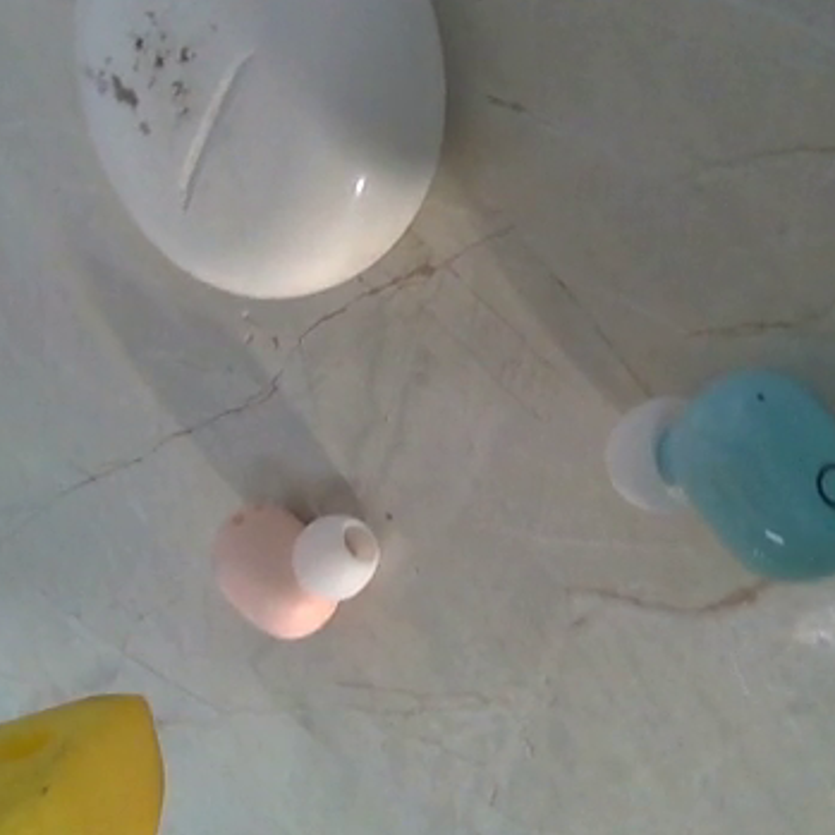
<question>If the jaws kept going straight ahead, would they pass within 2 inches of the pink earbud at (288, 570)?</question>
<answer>Yes.</answer>
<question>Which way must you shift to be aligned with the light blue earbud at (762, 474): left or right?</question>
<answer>right</answer>
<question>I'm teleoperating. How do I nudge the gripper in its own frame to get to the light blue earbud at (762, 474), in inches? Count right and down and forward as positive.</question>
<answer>0.9, -1.1, 0.2</answer>
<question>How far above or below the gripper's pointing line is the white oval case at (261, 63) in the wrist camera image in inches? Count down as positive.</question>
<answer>-2.4</answer>
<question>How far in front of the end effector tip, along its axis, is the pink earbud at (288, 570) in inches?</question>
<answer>1.7</answer>
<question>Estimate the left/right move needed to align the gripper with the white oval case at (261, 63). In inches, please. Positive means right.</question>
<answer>-1.0</answer>
